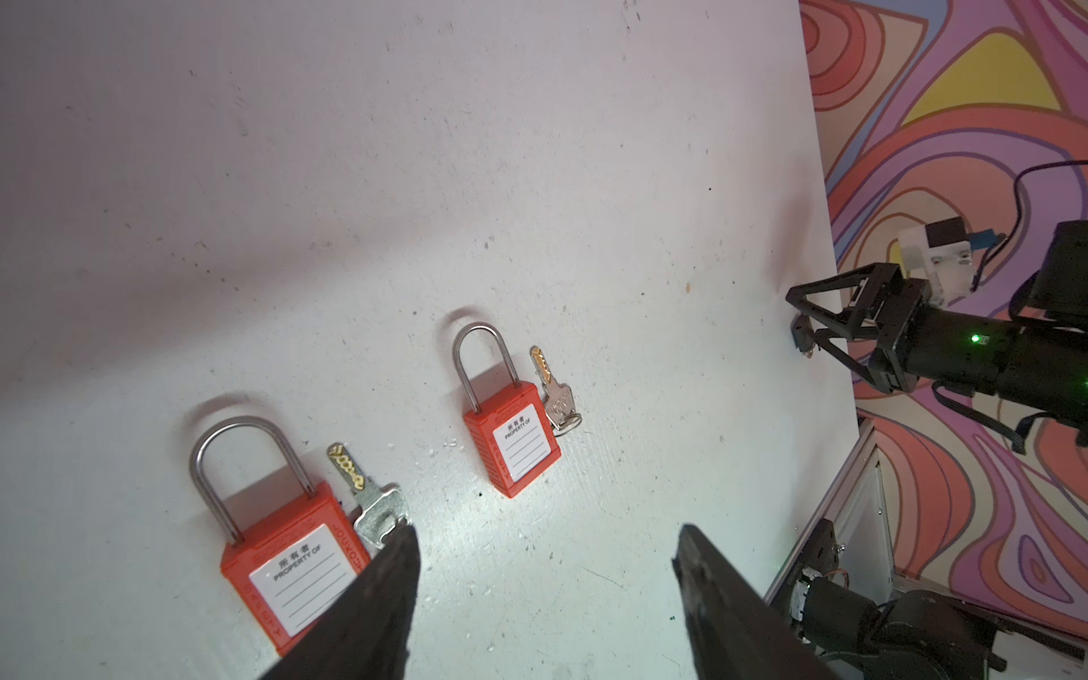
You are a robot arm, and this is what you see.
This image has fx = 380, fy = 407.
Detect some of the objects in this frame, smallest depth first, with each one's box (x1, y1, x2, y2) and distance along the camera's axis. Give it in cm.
1. red padlock: [190, 416, 370, 656], 14.5 cm
2. metal key: [327, 443, 411, 553], 18.1 cm
3. red padlock: [453, 322, 561, 498], 20.0 cm
4. metal key: [530, 346, 581, 436], 24.3 cm

